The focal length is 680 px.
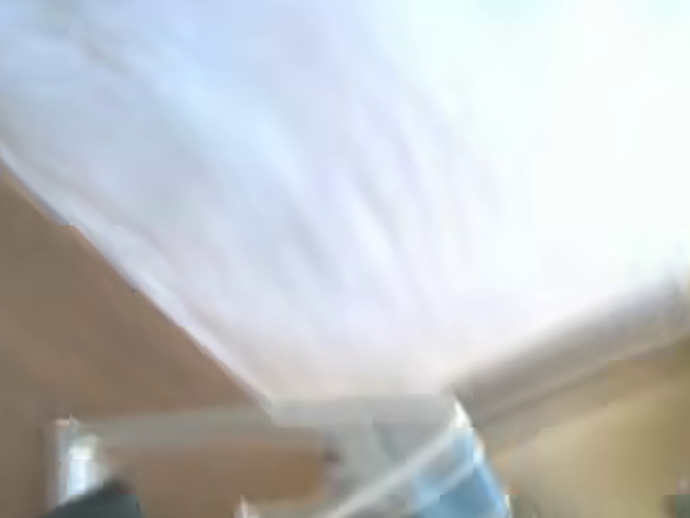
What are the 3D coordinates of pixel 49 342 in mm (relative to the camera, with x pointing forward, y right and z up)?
(531, -209, -60)

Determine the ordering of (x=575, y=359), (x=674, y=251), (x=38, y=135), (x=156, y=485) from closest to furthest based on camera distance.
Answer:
1. (x=38, y=135)
2. (x=156, y=485)
3. (x=674, y=251)
4. (x=575, y=359)

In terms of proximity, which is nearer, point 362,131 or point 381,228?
point 362,131

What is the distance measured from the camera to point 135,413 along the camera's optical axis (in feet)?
2.013

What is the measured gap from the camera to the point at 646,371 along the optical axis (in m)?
1.294

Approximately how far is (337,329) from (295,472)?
9.11 inches

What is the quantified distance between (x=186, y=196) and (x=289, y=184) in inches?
3.54

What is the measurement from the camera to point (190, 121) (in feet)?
1.855

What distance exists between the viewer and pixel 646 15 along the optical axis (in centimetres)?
58.5

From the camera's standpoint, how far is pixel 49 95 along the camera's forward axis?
52.2cm

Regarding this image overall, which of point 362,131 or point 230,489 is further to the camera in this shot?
point 230,489

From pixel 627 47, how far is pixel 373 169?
26.7 centimetres

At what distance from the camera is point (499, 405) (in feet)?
3.946

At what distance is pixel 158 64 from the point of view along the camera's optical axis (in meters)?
0.520

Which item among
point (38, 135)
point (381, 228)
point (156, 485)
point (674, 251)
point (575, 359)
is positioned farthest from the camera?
point (575, 359)

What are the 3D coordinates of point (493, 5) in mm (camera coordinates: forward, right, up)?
(542, 121, 205)

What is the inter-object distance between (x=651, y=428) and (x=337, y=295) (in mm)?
1025

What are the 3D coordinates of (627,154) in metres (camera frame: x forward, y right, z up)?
(0.737, 0.321, 0.119)

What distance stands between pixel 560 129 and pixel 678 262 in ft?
1.442

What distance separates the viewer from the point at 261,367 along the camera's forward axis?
2.917 ft

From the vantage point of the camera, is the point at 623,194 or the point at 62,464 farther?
the point at 623,194

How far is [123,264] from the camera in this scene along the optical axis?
676mm
